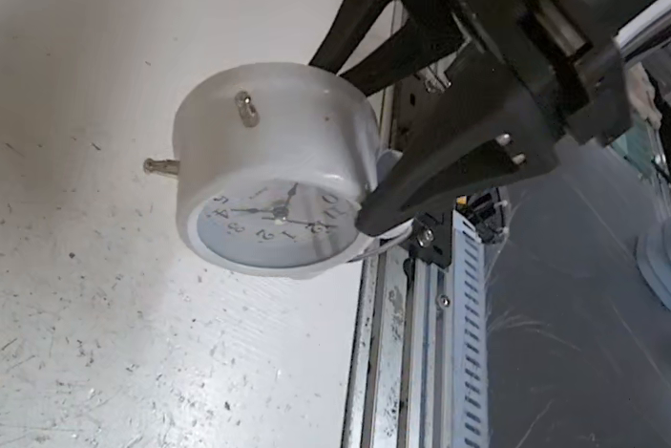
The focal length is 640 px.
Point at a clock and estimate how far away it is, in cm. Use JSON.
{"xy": [275, 132], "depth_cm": 22.7}
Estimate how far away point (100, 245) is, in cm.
33.9
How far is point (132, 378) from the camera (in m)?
0.32
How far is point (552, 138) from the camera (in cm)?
22.8
